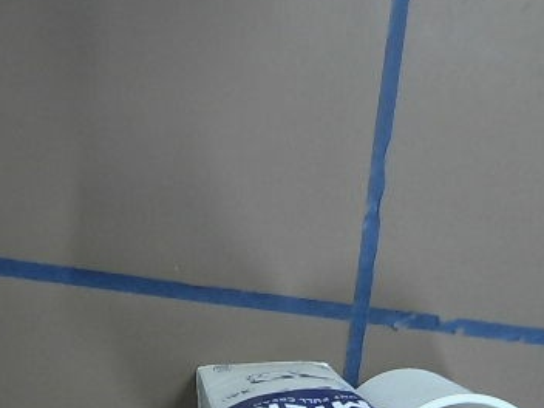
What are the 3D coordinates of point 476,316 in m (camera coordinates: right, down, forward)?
(0.118, 0.065, 0.415)

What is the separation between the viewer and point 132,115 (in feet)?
1.265

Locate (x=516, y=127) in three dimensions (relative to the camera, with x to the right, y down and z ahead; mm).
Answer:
(140, -43, 421)

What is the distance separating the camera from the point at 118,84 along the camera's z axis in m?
0.385

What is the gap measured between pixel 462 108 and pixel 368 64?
2.37 inches

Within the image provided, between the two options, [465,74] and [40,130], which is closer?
[40,130]

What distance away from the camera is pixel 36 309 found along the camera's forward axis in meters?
0.376

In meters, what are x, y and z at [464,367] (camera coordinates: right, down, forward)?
(0.111, 0.094, 0.414)

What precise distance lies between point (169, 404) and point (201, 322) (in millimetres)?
48

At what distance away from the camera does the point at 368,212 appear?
0.406 m

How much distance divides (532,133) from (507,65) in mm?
41

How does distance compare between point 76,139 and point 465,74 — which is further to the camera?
point 465,74

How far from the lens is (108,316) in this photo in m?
0.382

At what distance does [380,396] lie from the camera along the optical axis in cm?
36.8

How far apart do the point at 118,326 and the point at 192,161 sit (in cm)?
9.8

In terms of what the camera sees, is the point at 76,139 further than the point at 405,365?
No

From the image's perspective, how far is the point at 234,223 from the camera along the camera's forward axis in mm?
394

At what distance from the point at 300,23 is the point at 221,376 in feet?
0.638

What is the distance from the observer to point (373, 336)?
40.6 centimetres

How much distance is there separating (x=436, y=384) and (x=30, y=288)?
218 millimetres

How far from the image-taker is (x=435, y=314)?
41.1cm
